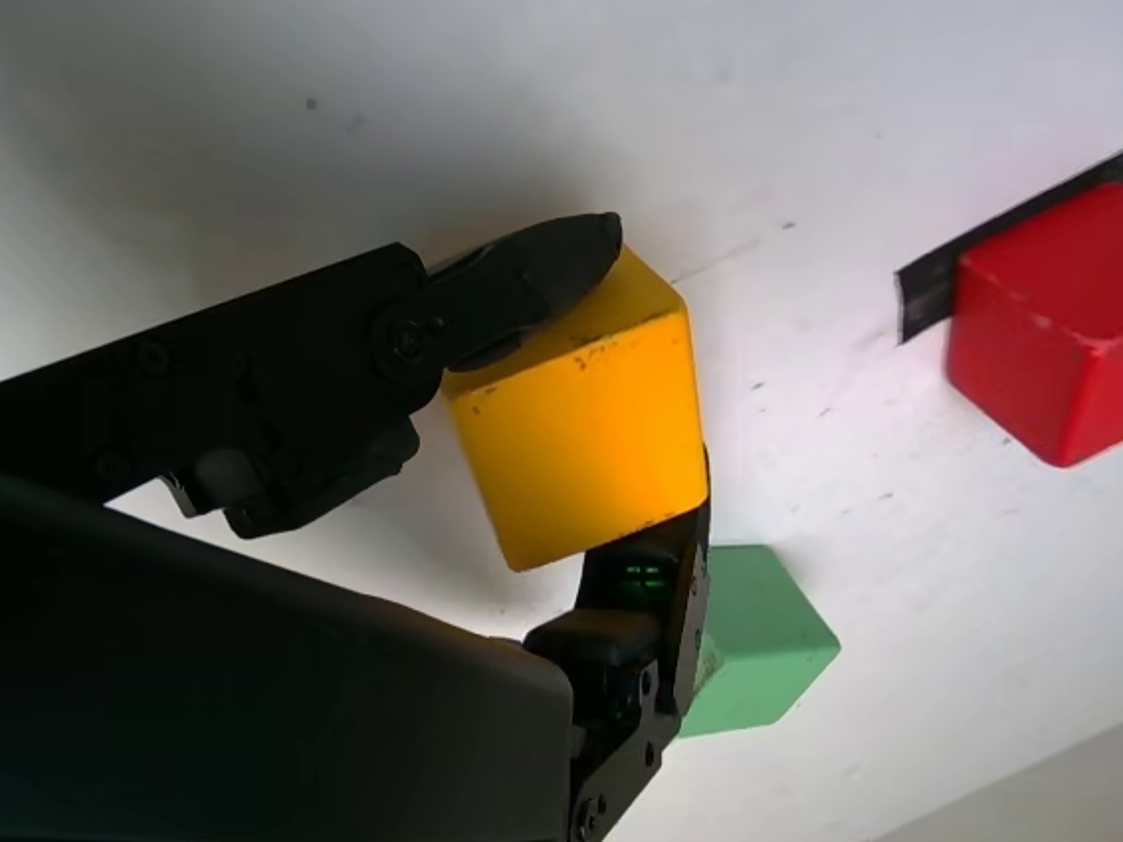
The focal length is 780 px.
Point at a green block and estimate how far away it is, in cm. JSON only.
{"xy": [769, 642], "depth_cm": 23.8}
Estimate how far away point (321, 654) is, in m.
0.07
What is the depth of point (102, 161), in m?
0.14
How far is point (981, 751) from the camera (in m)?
0.54
